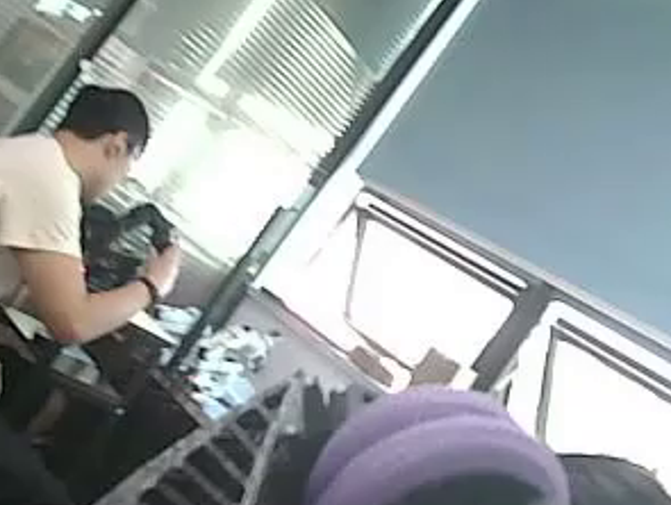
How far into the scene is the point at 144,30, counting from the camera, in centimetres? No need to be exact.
294 cm
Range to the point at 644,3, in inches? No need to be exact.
121 in
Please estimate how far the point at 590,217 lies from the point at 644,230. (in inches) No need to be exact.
7 in
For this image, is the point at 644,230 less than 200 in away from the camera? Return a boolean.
True
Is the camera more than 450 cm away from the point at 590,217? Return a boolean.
False
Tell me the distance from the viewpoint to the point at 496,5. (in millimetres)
3500 mm
